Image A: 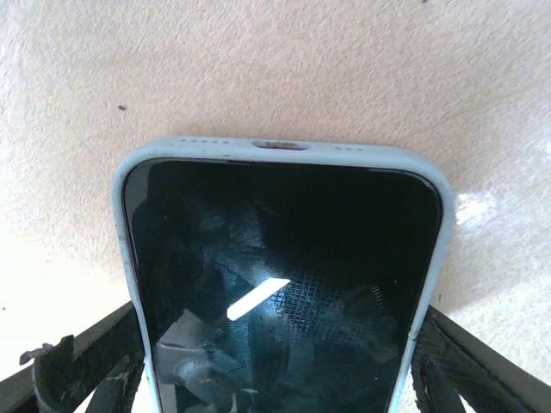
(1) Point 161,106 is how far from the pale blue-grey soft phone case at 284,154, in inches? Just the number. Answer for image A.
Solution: 1.3
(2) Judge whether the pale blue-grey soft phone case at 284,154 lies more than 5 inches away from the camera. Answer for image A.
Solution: no
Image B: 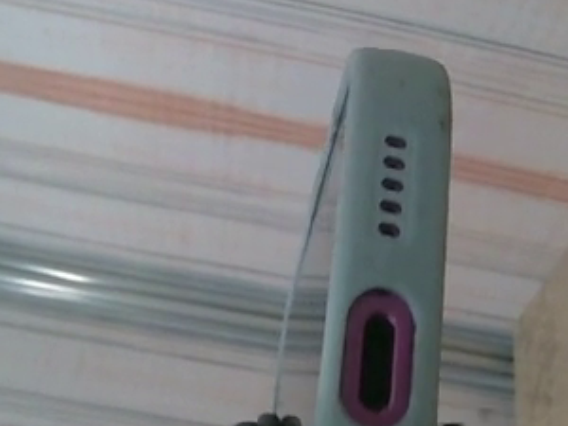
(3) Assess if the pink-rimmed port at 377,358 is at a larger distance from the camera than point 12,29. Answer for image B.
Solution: no
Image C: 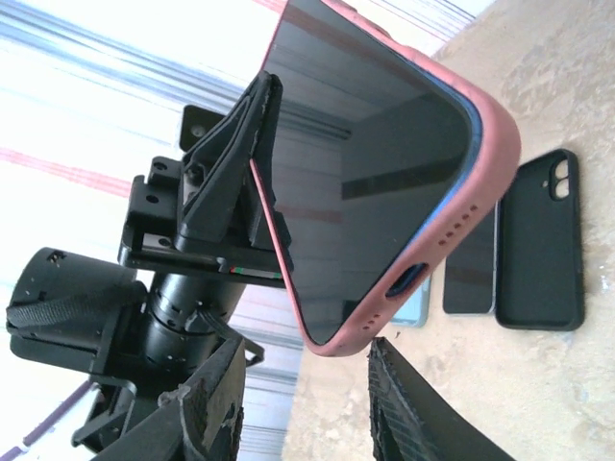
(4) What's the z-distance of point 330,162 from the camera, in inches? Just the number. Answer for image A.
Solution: 2.7
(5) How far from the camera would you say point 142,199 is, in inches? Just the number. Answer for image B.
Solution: 30.7
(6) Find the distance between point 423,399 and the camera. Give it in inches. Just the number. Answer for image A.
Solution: 3.3
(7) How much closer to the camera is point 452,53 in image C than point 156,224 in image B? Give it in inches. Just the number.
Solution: 10.6
